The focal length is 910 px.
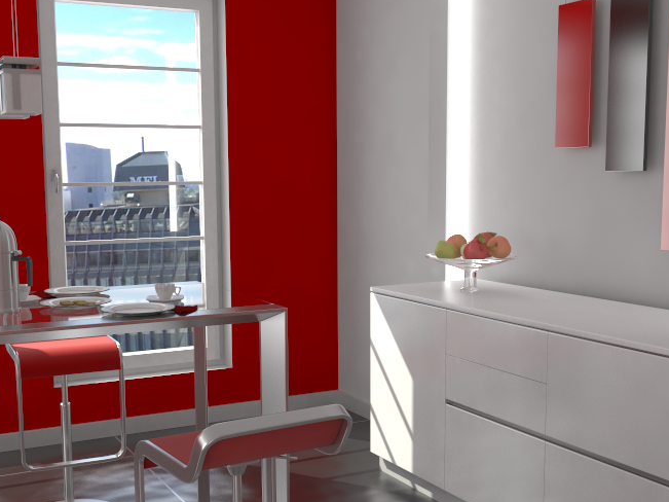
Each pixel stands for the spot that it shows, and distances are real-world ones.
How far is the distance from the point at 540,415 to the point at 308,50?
2.83 metres

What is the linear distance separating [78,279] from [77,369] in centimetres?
148

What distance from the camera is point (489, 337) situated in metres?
3.44

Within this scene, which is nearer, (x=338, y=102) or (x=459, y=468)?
(x=459, y=468)

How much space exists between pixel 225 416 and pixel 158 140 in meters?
1.59

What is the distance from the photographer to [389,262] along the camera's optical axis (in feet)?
16.2

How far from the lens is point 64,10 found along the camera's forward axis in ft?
15.5

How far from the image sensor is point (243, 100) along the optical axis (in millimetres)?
5102

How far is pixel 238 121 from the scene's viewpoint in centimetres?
510

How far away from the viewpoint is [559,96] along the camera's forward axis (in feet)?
13.0

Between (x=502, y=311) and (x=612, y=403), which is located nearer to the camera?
(x=612, y=403)

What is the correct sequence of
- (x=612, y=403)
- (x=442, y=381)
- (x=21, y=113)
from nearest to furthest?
(x=21, y=113)
(x=612, y=403)
(x=442, y=381)

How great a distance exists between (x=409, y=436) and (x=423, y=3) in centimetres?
212

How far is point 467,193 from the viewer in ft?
15.3

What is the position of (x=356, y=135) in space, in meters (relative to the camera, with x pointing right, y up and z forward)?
(0.12, 0.65, 5.20)

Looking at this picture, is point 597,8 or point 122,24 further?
point 122,24

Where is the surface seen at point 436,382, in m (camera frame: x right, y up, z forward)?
(0.42, -0.54, 3.76)

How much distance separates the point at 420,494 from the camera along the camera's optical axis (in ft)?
13.0

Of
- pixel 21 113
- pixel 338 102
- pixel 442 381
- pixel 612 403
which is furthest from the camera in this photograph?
pixel 338 102

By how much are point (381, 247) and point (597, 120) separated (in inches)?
60.1

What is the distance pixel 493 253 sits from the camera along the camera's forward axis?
3.93 metres

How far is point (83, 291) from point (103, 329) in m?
0.66

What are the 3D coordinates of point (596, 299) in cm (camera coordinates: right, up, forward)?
(107, -20, 373)
